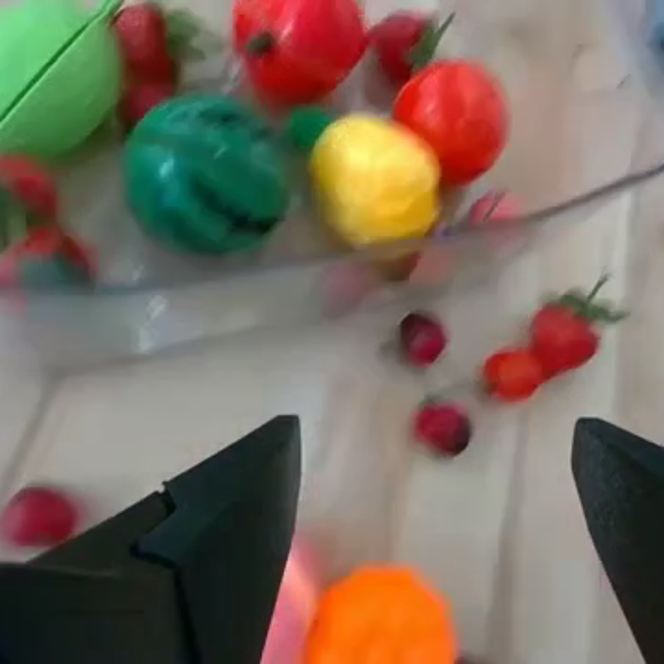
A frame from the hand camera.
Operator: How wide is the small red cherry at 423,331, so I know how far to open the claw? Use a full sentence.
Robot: The span of the small red cherry at 423,331 from edge to edge is 22 mm.
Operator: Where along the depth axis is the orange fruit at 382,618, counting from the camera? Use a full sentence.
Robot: The scene depth at the orange fruit at 382,618 is 192 mm.
